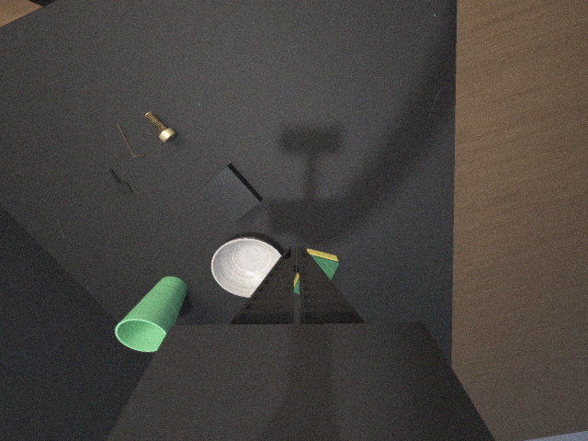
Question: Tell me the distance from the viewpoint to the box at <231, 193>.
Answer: 360 mm.

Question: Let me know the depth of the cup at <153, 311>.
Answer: 375 mm.

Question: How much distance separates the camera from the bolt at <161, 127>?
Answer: 321 mm.

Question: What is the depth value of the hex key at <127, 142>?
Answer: 341 mm.

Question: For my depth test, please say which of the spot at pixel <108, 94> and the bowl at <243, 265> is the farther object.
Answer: The bowl at <243, 265>.

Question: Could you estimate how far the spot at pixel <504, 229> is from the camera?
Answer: 1415 mm.

